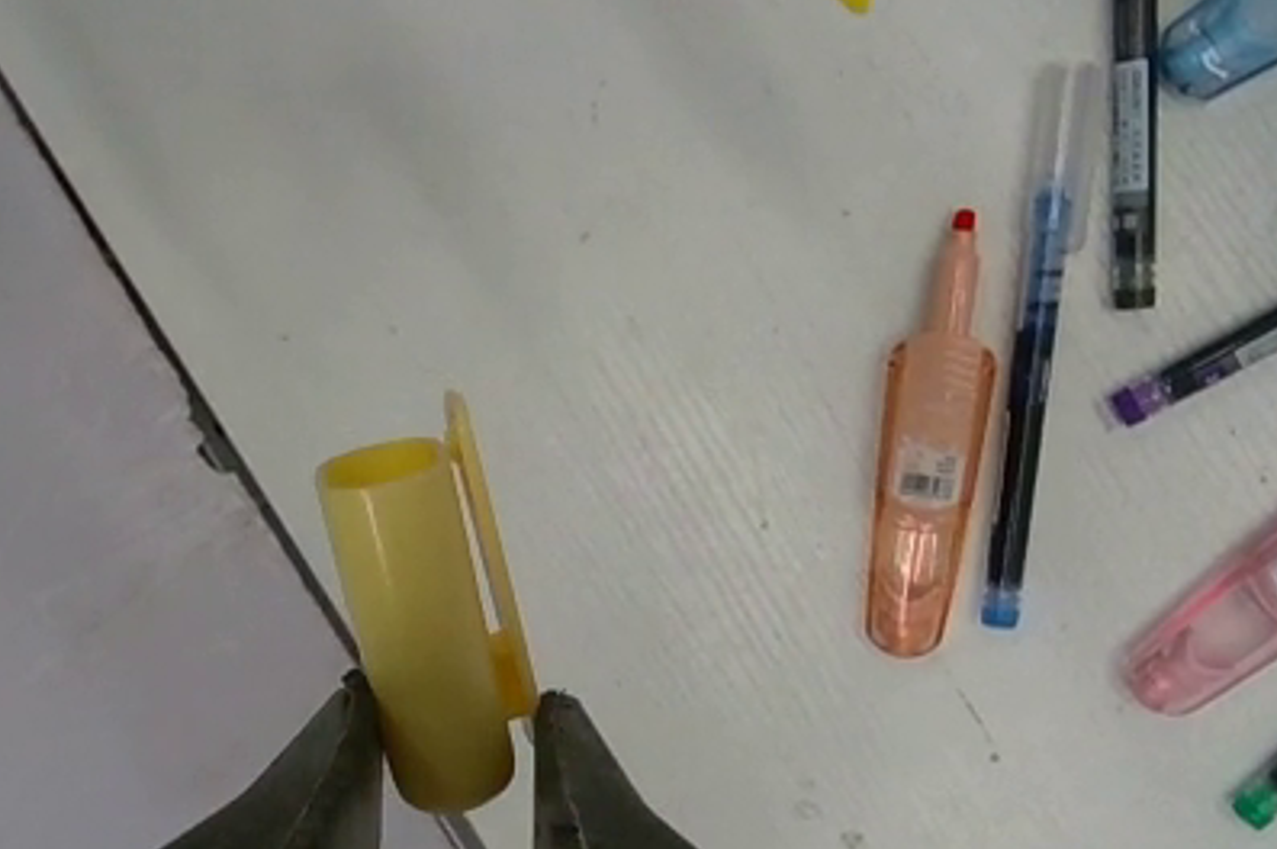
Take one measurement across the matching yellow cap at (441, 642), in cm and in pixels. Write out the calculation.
True size ≈ 4.1 cm
Opposite edges: (390, 440), (482, 805)
Size in pixels = √((482 - 390)² + (805 - 440)²) = 376 px
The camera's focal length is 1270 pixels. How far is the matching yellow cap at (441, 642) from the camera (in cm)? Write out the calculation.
Distance from the camera = focal length · true size / size in pixels = 1270 · 4.1 / 376 = 13.8 cm
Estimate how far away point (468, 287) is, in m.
0.372
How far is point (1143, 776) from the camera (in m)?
0.336
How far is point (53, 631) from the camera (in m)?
0.456
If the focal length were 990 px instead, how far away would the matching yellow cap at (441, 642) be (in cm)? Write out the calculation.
Distance from the camera = focal length · true size / size in pixels = 990 · 4.1 / 376 = 10.8 cm
